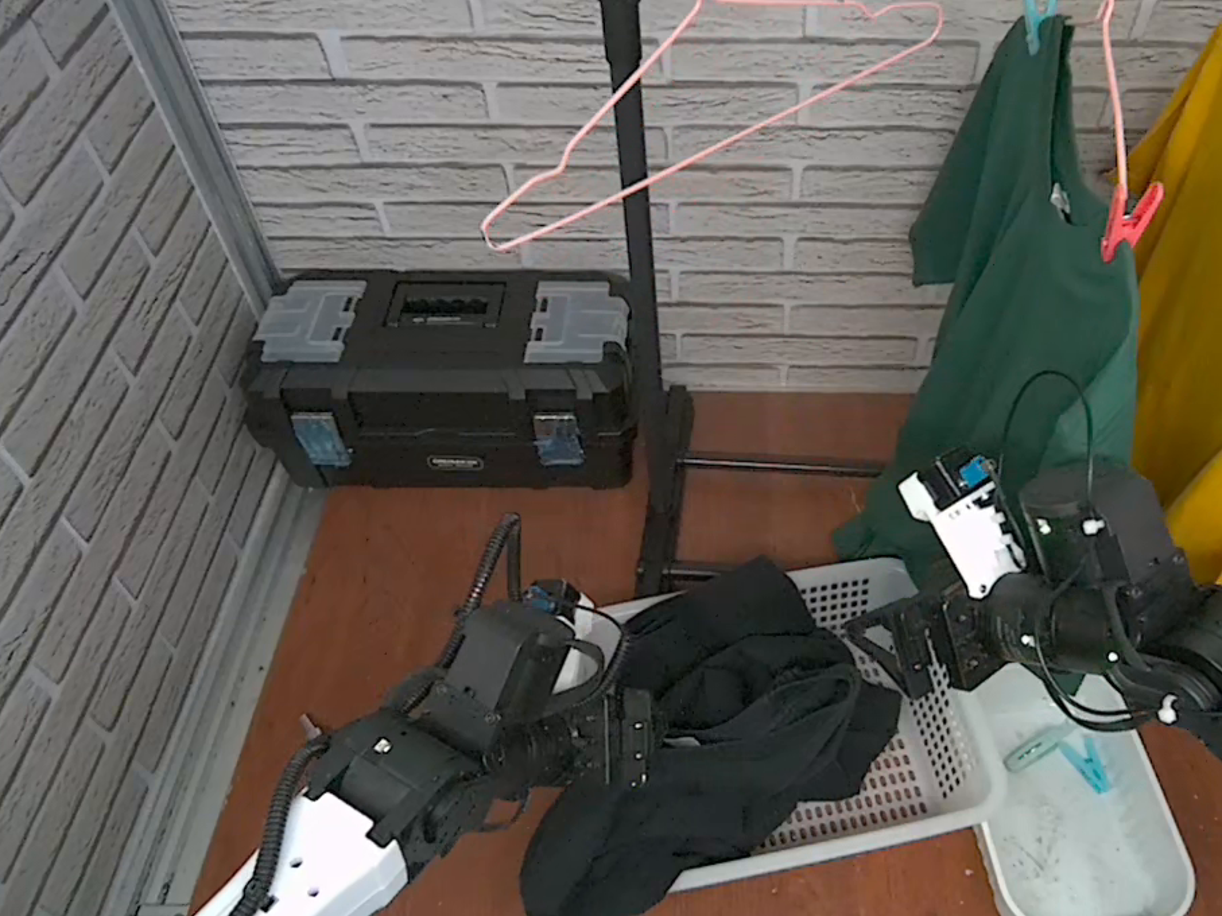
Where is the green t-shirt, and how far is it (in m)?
(1021, 292), 0.729 m
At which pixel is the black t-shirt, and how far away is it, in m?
(736, 682), 0.885 m
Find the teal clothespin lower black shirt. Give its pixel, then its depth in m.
(1083, 753), 0.933 m
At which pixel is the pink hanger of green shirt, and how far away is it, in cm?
(1109, 58), 61.3 cm
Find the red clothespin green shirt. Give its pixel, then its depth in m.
(1128, 224), 0.572 m
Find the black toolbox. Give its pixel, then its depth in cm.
(450, 379), 100.7 cm
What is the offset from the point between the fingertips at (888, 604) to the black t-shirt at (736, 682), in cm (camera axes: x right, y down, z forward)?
-11.2, 9.0, 16.3
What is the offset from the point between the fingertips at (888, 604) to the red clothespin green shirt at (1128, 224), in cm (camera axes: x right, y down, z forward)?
11.6, -24.0, -15.0
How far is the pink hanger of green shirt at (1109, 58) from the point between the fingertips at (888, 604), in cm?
39.1
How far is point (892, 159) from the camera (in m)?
1.032
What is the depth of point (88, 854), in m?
0.852
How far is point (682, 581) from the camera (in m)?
1.057
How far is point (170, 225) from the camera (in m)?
0.958
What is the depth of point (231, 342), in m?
1.065
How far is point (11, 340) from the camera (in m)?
0.739
